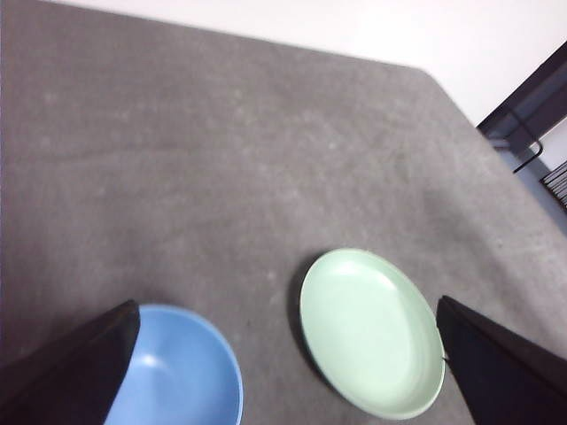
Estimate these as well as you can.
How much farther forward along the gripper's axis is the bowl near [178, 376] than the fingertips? about 17.7 centimeters
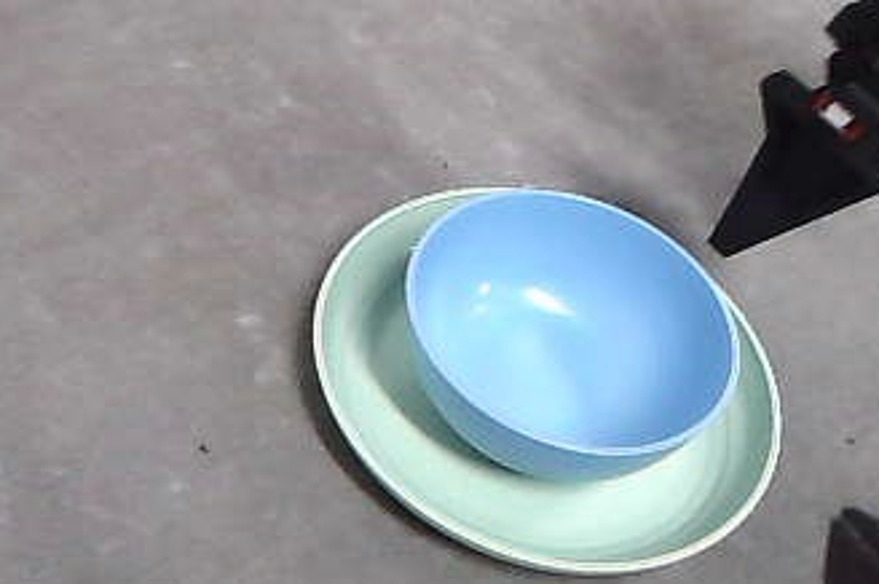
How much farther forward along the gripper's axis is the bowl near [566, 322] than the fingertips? about 39.0 centimeters
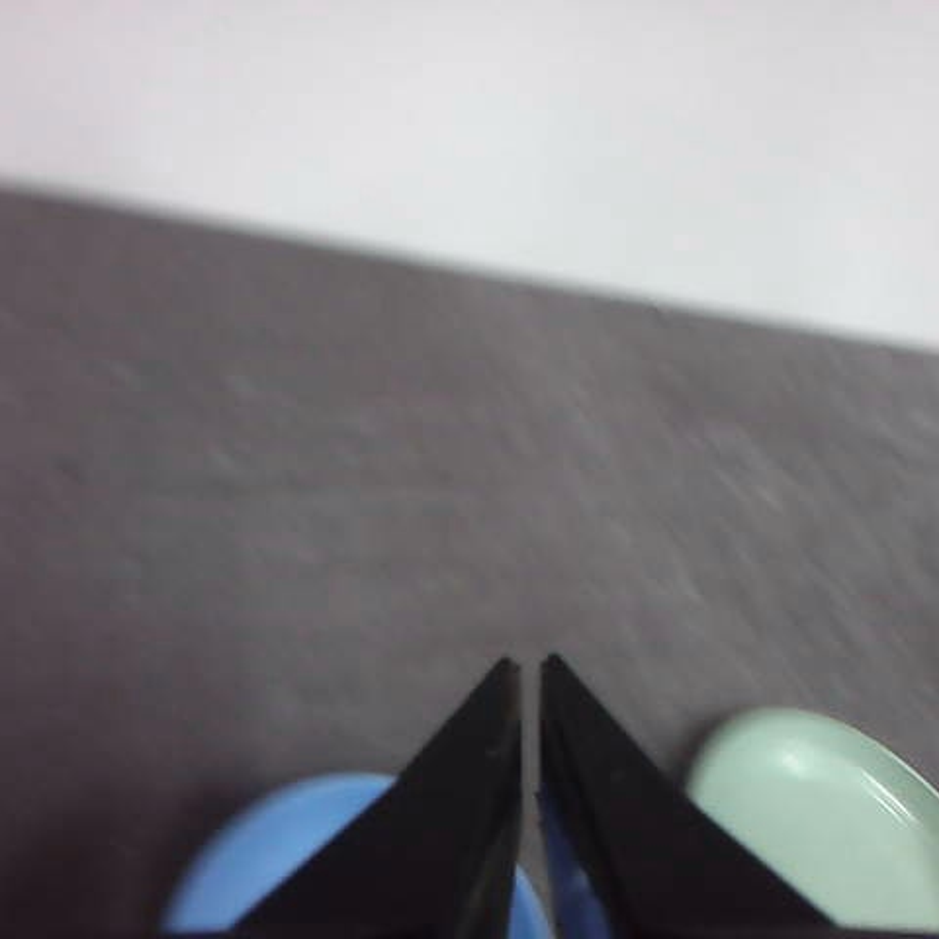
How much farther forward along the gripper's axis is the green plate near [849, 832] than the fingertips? about 28.7 centimeters
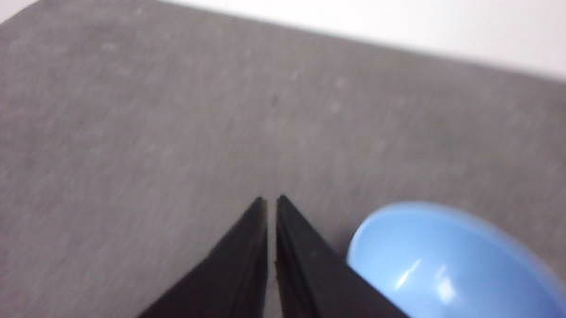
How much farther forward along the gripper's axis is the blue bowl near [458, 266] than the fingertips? about 14.2 centimeters
